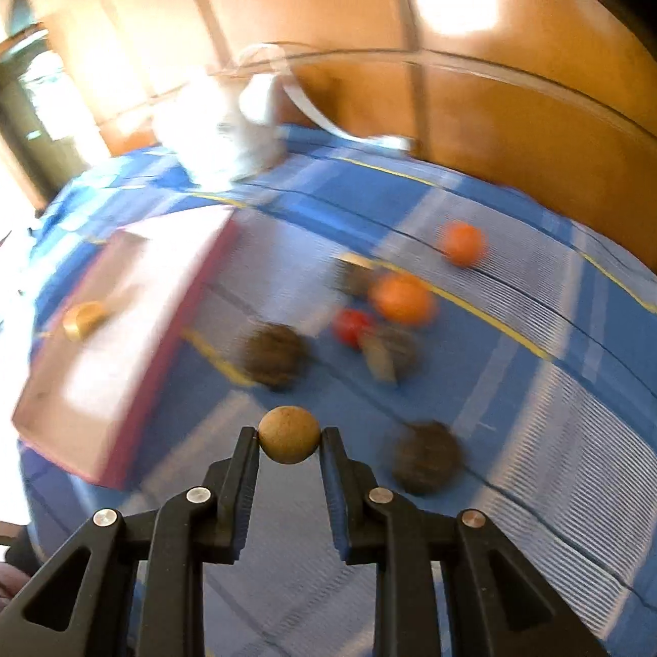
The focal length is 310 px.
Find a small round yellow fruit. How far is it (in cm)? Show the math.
Position in the image: (288, 429)
Edge pixels: (258, 435), (320, 435)
Size in pixels = 320 - 258 = 62 px
True size: about 2.3 cm
Depth = focal length * true size / size in pixels = 310 * 2.3 / 62 = 11.5 cm
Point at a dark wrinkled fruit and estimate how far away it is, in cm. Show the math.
Position in the image: (276, 354)
Edge pixels: (255, 381), (294, 331)
Size in pixels = sqrt((294 - 255)^2 + (381 - 331)^2) = 63 px
True size: about 4.2 cm
Depth = focal length * true size / size in pixels = 310 * 4.2 / 63 = 20.7 cm
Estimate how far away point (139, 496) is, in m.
0.186
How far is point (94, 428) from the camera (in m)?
0.224
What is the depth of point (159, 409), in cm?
22.1
